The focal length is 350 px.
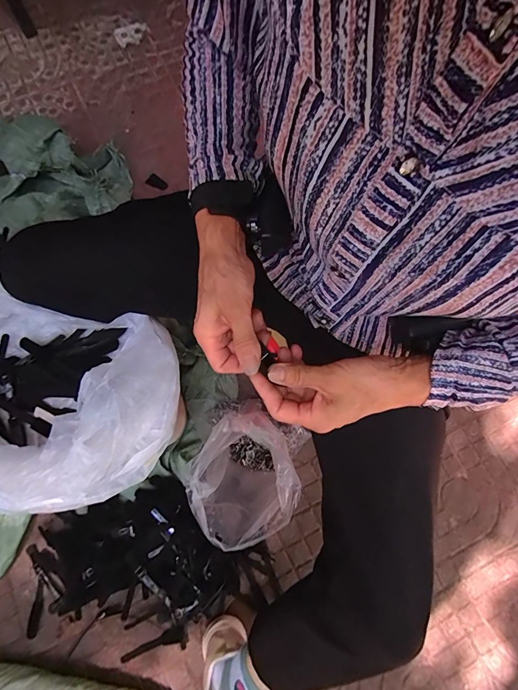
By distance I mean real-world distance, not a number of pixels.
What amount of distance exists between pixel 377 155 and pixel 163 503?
695mm

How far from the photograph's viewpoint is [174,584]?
2.157ft

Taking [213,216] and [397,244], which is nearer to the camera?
[397,244]

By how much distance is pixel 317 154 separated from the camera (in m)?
0.201

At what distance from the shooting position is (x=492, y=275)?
17.8 cm

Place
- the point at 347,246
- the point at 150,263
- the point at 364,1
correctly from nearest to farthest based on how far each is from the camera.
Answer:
the point at 364,1
the point at 347,246
the point at 150,263

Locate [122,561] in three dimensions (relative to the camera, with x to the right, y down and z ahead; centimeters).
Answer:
(-25.7, 40.9, 65.8)

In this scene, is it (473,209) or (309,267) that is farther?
(309,267)

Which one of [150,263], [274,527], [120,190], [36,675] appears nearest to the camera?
[274,527]

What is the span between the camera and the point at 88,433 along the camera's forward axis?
0.393m

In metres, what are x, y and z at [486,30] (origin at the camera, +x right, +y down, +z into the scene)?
(0.090, -0.124, 0.138)

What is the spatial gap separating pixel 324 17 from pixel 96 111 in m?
1.070

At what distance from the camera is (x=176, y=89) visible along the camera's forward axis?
38.61 inches

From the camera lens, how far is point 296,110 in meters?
0.189

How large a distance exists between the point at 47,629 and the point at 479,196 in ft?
3.088

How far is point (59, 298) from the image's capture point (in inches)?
19.25

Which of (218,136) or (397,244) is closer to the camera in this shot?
(397,244)

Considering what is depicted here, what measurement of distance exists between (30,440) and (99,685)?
19.54 inches

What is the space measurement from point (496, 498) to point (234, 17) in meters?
0.920

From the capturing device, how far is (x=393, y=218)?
0.204 m

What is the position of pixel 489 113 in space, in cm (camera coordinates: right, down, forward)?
(9.9, -10.0, 15.1)

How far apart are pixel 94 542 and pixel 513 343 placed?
0.762 m

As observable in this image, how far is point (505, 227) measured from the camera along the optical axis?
16.3 centimetres
